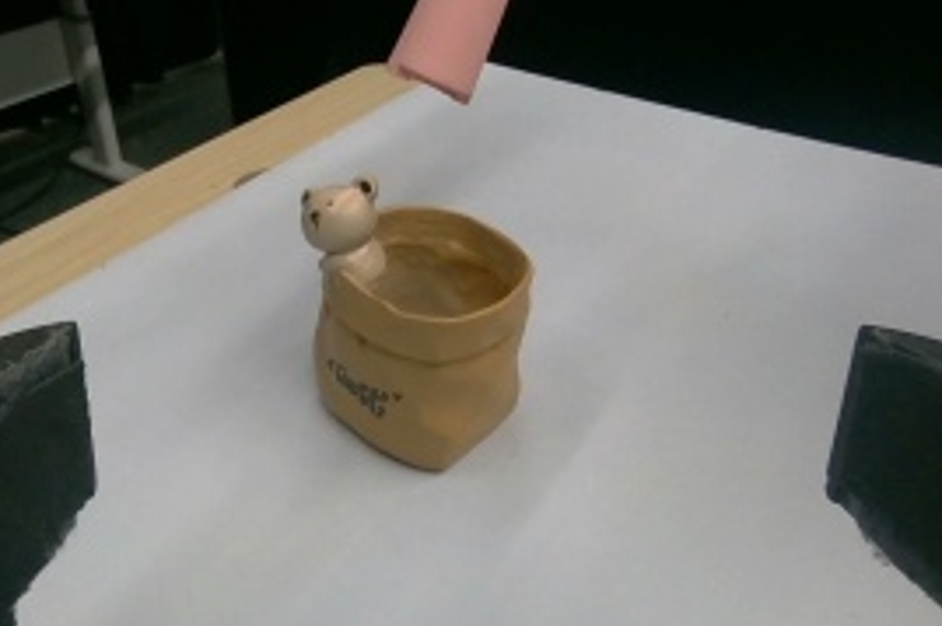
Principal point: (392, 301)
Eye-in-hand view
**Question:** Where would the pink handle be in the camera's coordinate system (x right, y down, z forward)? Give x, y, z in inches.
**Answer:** (0.6, -3.1, 9.4)

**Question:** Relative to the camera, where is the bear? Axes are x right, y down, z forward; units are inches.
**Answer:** (-0.7, -1.3, 10.5)

